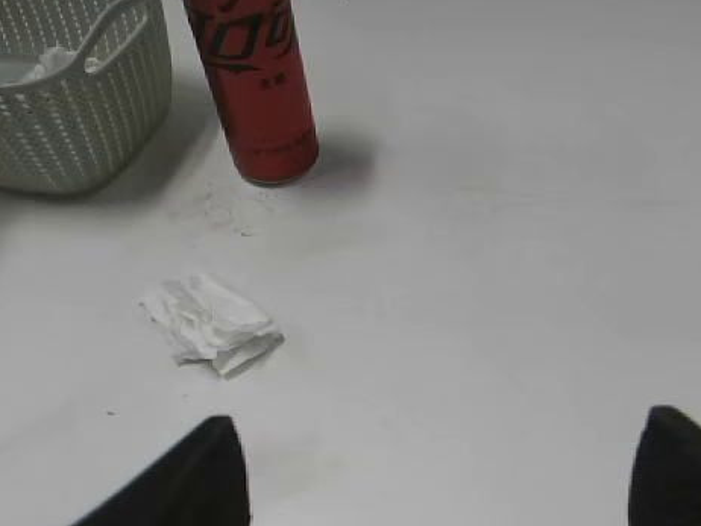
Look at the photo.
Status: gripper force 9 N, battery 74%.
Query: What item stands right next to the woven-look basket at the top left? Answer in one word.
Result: Can
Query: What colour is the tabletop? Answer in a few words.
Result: White or pale grey
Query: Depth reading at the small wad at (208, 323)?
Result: That's 37.9cm.
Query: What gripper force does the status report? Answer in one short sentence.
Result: The gripper force is 9 N.
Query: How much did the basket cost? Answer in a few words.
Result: Can't tell from the photo
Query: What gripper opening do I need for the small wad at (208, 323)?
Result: It measures about 4.2cm.
